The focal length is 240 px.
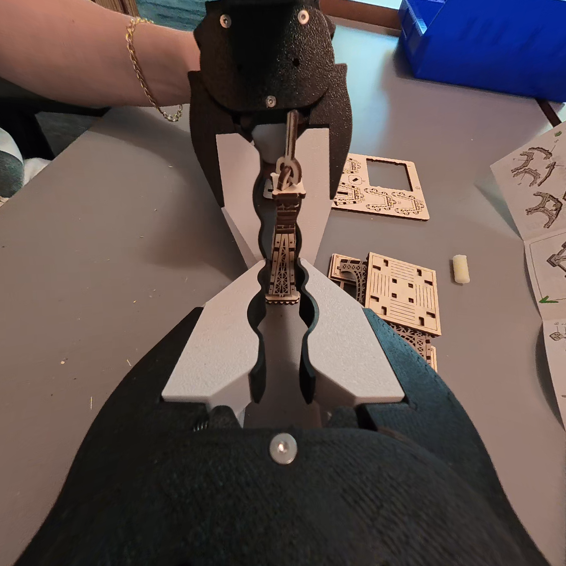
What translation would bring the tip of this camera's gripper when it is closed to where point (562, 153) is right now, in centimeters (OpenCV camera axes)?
(24.9, -10.1, 5.9)

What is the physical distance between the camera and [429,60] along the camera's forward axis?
1.212 ft

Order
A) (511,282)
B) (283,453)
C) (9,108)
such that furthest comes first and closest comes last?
(9,108), (511,282), (283,453)

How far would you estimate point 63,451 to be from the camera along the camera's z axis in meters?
0.126

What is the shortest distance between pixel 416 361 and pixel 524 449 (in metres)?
0.154

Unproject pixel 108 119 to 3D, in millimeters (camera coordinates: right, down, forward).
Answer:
(-195, -183, 265)

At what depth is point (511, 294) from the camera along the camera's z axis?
0.204 metres

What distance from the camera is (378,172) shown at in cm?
26.6

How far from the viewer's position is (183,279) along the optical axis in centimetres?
18.2

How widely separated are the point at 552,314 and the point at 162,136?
1.312 ft

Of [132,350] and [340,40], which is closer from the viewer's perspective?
[132,350]

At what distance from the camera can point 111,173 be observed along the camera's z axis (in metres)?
0.227

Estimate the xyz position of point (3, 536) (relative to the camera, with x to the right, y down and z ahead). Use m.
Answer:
(-0.130, 0.117, 0.110)

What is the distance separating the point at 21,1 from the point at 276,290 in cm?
32.2

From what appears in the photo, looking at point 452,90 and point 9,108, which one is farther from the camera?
point 452,90

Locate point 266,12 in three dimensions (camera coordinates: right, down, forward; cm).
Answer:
(-0.9, -14.1, 12.4)

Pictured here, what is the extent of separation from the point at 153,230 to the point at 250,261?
0.323ft

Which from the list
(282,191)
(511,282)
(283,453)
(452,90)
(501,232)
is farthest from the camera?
(452,90)

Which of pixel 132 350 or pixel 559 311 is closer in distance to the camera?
pixel 132 350

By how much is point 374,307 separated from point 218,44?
0.168 metres

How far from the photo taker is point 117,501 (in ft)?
0.139

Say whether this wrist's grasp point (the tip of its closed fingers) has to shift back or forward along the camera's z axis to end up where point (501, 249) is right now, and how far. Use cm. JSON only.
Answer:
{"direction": "forward", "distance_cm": 7.5}

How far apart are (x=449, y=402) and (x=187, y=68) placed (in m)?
0.285

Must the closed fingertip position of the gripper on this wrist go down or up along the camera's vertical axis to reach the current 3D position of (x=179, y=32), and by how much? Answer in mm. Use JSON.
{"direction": "up", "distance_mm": 191}

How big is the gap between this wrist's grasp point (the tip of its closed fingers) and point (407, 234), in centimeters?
14.3

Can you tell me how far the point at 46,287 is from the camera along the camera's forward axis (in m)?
0.168

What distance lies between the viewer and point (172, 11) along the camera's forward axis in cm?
234.0
